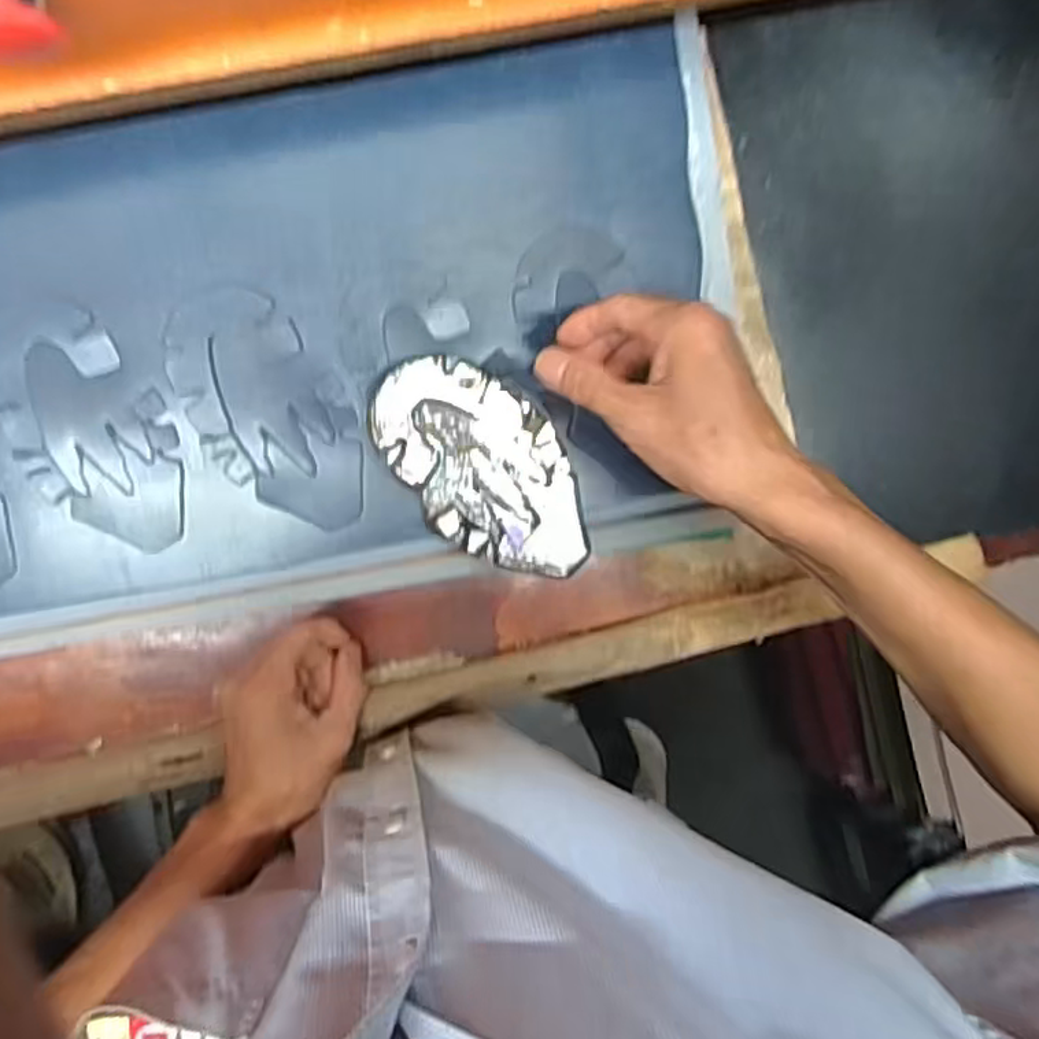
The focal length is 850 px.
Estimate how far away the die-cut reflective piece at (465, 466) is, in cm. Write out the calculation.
Opposite edges: (412, 358), (564, 578)
Actual span ≈ 16.2 cm
Span in pixels = √((564 − 412)² + (578 − 358)²) = 267 px
Distance = focal length × actual span ÷ span in pixels = 850 × 16.2 ÷ 267 = 51.6 cm
